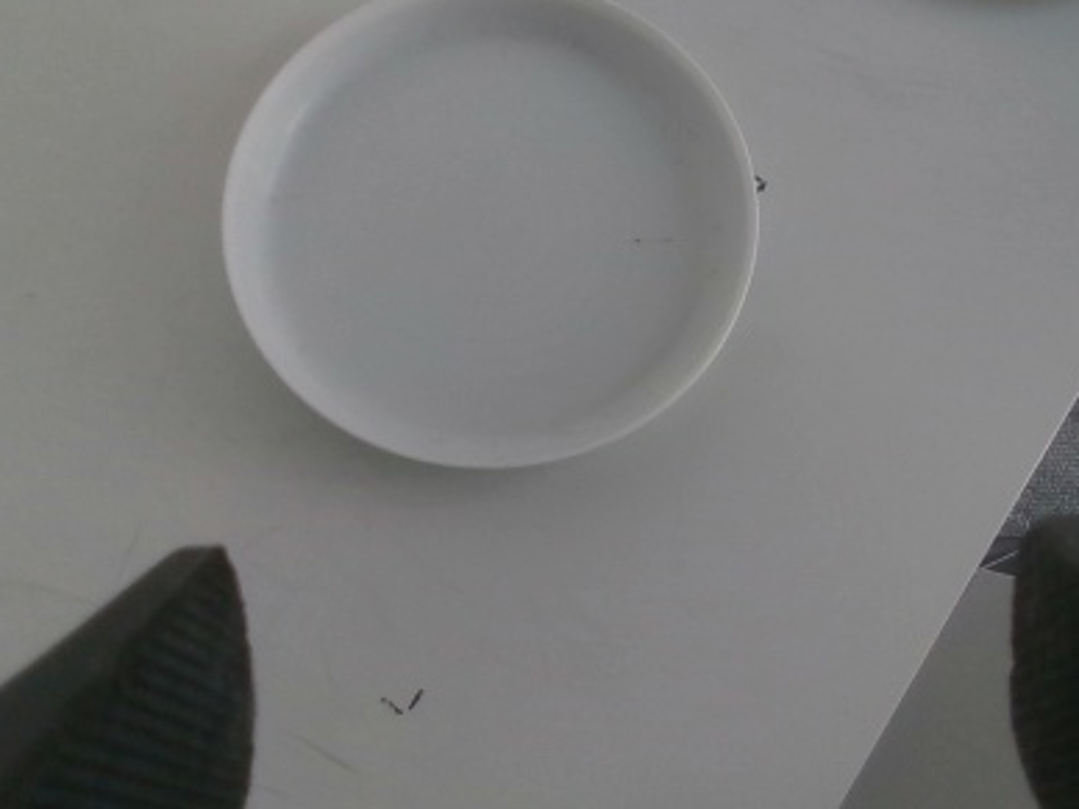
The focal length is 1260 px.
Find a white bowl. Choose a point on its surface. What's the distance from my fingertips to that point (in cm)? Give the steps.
Where the fingertips would meet: pixel (638, 637), depth ≈ 11.9 cm
White bowl: pixel (496, 218), depth ≈ 43.0 cm
Forward = object depth - fingertip depth = 43.0 - 11.9 = 31.1 cm
Right of the fingertips ≈ -3.8 cm
Down from the fingertips ≈ -6.2 cm
Straight-line distance = √(forward² + right² + down²) = √(31.1² + (-3.8)² + (-6.2)²) = 31.9 cm
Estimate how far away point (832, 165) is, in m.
0.459
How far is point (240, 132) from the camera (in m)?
0.457
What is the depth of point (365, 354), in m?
0.408
